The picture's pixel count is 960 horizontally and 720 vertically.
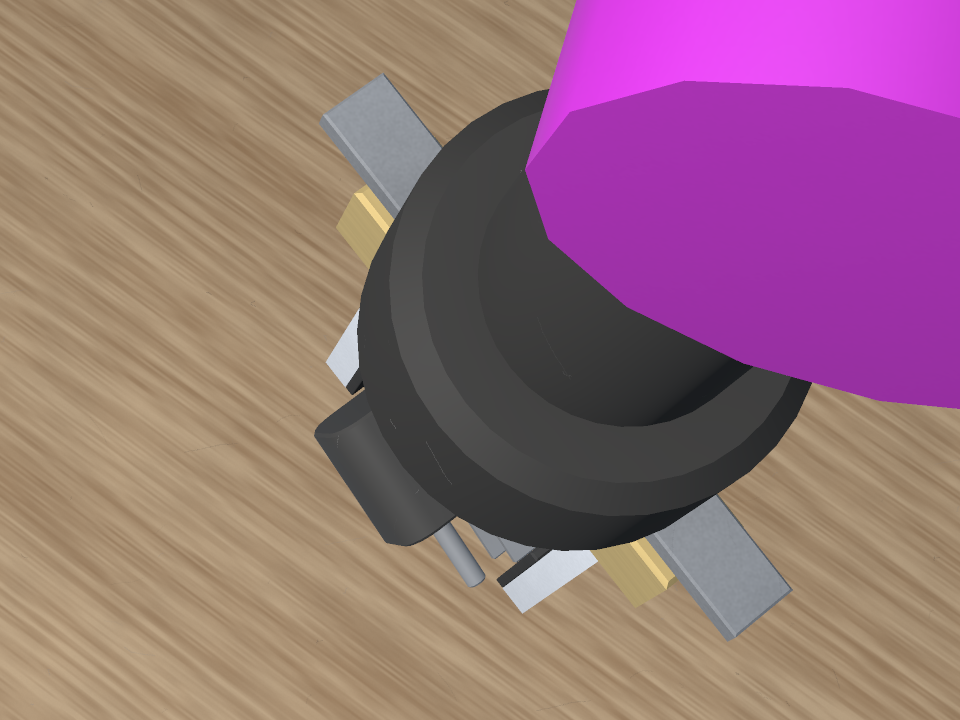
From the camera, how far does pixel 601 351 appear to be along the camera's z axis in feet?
1.326

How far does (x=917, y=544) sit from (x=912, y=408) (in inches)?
3.39

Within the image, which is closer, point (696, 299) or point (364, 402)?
point (696, 299)

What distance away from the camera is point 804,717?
155.5 centimetres

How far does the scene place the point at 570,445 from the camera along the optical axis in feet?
1.441

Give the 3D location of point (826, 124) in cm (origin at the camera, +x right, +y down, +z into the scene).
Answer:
(3.4, -2.3, 26.5)

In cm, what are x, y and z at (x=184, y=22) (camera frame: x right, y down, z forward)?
(-18.8, -21.5, 170.2)

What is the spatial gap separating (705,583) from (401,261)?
87 millimetres

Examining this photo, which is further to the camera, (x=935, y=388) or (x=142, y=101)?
(x=142, y=101)

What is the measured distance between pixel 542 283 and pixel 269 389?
1220 millimetres

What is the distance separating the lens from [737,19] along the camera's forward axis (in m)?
0.266

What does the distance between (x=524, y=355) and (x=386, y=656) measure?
1.146 m

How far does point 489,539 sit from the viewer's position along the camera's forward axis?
60.8 centimetres

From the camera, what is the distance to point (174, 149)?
1.671m

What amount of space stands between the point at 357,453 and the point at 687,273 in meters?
0.279

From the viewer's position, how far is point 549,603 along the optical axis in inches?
61.98

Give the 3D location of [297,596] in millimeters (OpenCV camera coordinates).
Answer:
(-107, 139, 1571)

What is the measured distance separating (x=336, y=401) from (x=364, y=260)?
3.622 ft

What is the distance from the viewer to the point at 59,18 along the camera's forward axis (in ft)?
5.579

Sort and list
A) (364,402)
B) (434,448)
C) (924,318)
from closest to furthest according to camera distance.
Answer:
1. (924,318)
2. (434,448)
3. (364,402)

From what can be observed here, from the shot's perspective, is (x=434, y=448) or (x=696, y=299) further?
(x=434, y=448)

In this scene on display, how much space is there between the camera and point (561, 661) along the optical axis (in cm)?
156.2

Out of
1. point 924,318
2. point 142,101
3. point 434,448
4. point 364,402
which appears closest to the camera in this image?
point 924,318
